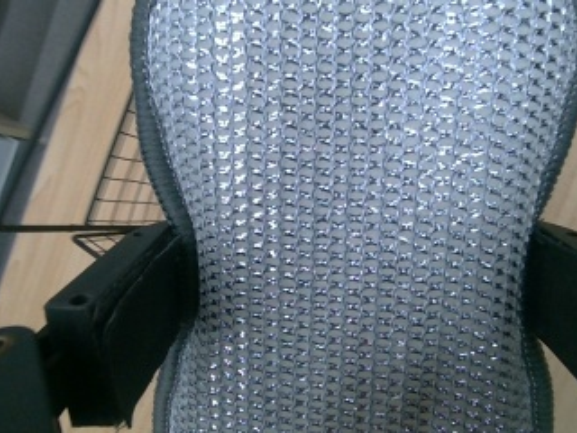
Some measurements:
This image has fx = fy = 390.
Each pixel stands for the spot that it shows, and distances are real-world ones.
The spot at pixel (240, 399) and the spot at pixel (15, 56) are 1.651m apart.
The spot at pixel (343, 112) and the spot at pixel (478, 349) are 0.055m apart.
The spot at pixel (6, 82) and the spot at pixel (228, 132) are 1.655m apart.
Looking through the camera, the spot at pixel (430, 231) is about 0.074m away.
Looking through the camera, the spot at pixel (478, 349) is about 0.079m away.
